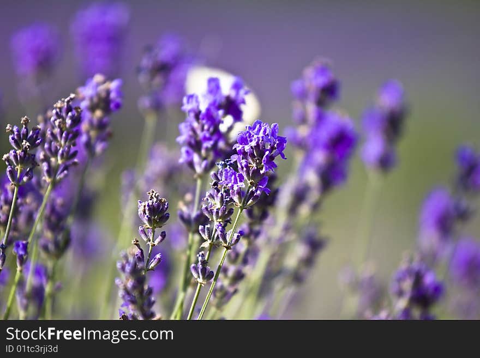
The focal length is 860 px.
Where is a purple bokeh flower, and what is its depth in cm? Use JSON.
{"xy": [209, 125], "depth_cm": 33.0}
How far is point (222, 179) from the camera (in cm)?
29.6
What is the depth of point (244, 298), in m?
0.389
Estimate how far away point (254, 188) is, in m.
0.294
